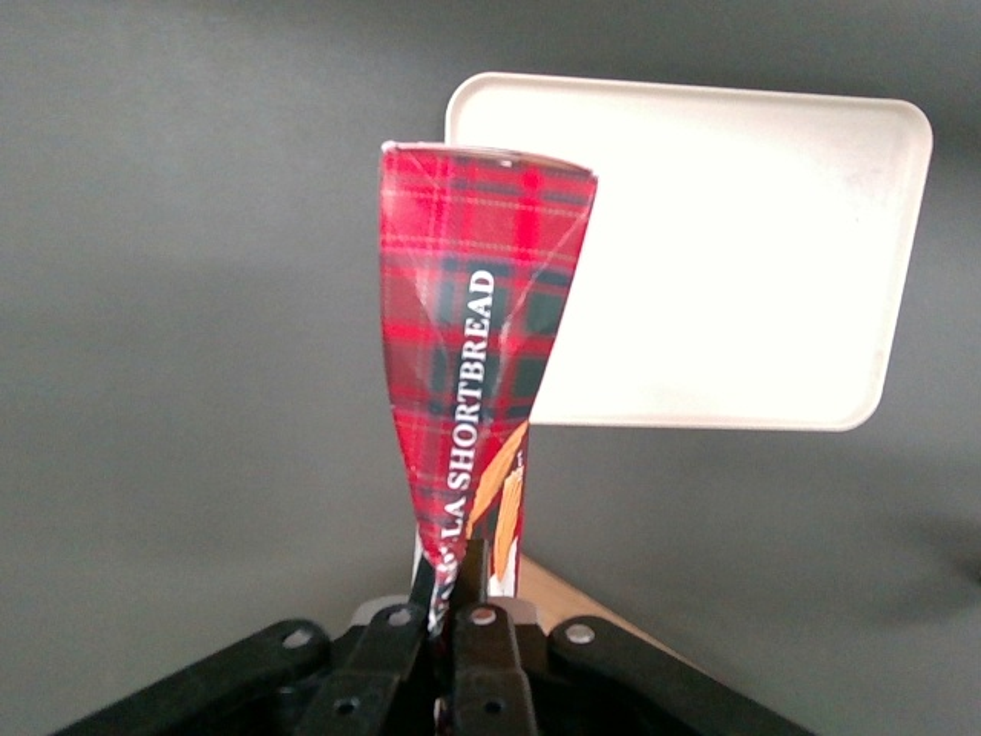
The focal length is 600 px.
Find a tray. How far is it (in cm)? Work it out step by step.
Location: (736, 261)
Endpoints: (668, 425), (691, 87)
Apparent span = sqrt((691 - 668)^2 + (425 - 87)^2) = 339 px
Real span ≈ 26.5 cm
Distance from the camera = focal length * real span / apparent span = 600 * 26.5 / 339 = 46.9 cm
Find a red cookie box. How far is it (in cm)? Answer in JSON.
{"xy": [483, 339], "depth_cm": 10.6}
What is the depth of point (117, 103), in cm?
42.3
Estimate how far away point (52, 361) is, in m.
0.462
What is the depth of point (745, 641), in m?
0.558
